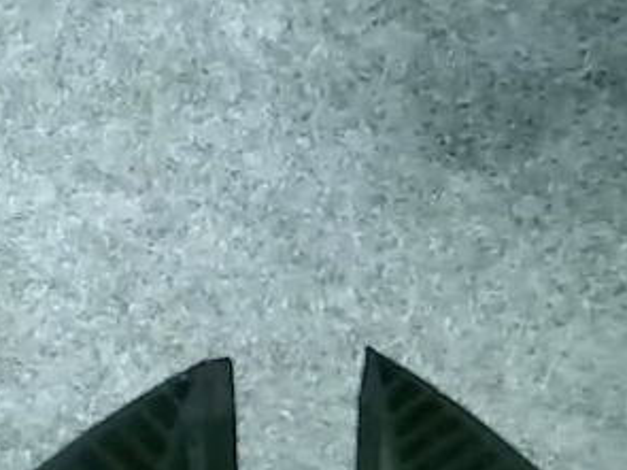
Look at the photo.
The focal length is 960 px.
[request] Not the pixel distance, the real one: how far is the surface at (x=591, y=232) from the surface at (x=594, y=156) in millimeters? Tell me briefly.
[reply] Estimated: 15 mm.
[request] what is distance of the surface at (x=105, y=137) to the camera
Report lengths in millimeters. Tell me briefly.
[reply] Estimated at 181 mm.
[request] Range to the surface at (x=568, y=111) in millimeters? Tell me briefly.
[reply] 179 mm or so.
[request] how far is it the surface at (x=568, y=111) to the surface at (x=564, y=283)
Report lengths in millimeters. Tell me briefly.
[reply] It's about 34 mm.
